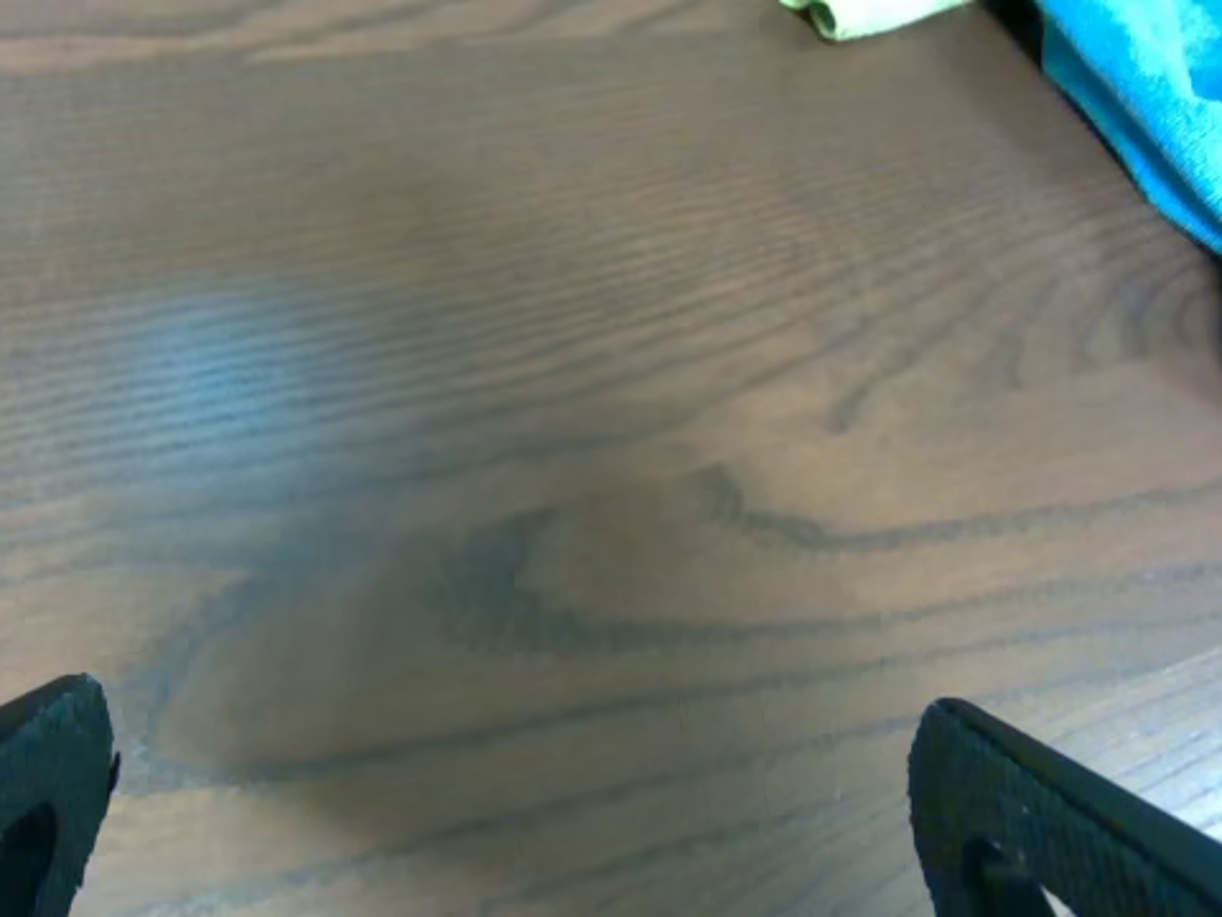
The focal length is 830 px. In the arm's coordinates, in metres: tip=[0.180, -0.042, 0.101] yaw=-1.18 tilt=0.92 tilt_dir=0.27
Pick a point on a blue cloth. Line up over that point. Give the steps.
Blue cloth: at (1190, 75)
Going straight down, the gripper lands at: (431, 820)
Offset right in the picture ~ 0.286 m
Offset up in the picture ~ 0.277 m
Picture right, in the arm's axes = (cos(yaw), sin(yaw)) = (cos(-1.18), sin(-1.18)) = (0.381, -0.925)
Picture up, in the arm's axes = (-sin(yaw), cos(yaw)) = (0.925, 0.381)
Move = offset right * picture right + offset up * picture up = 0.286 * (0.381, -0.925) + 0.277 * (0.925, 0.381) = (0.365, -0.159) m
Goal = tip + move = (0.180, -0.042) + (0.365, -0.159) = (0.545, -0.201) m
Distance to move = sqrt(0.365**2 + (-0.159)**2) = 0.398 m
Lined up before the move (within 0.02 m)? 0.398 >= 0.02, so no
